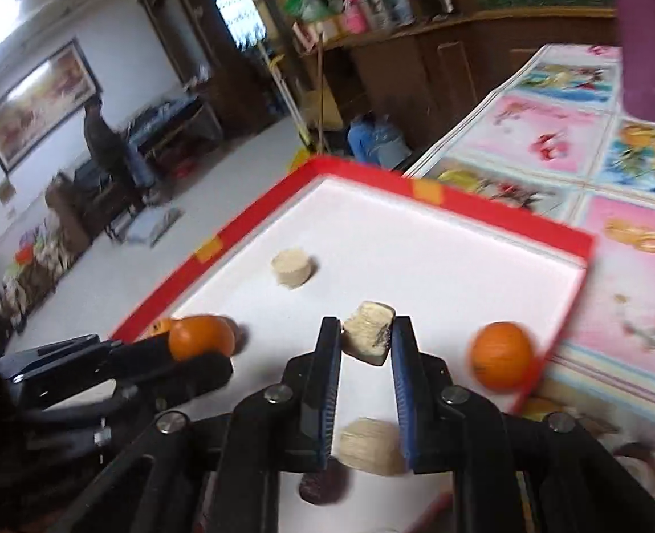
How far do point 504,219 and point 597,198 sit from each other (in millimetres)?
88

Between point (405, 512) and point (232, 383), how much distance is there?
0.127 meters

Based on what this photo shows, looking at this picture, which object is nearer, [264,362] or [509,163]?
[264,362]

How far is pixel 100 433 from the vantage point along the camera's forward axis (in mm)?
103

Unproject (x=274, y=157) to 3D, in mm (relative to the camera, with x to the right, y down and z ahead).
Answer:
(-433, -854, 2681)

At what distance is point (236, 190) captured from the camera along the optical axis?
8.325ft

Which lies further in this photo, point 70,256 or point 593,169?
point 70,256

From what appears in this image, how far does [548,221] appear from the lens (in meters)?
0.163

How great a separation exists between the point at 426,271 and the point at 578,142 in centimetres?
20.0

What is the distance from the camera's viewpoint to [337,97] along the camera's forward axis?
1.847 metres

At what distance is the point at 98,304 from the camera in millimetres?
2215

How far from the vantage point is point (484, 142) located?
0.287 meters

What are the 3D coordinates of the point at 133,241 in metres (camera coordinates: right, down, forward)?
(-1.719, -0.192, 2.759)

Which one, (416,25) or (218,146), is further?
(218,146)

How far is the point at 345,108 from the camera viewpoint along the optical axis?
1900 millimetres

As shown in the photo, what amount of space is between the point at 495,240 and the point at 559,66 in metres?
0.359

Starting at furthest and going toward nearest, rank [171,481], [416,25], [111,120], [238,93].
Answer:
[111,120] > [238,93] > [416,25] > [171,481]

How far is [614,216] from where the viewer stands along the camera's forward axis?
17.5 cm

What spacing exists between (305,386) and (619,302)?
16.9cm

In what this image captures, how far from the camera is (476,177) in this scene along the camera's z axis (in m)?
0.261

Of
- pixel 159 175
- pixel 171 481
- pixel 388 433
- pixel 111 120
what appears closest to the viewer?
pixel 171 481

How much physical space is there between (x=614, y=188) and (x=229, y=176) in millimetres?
2935

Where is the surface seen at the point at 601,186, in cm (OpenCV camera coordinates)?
(20.2, -5.6, 19.6)
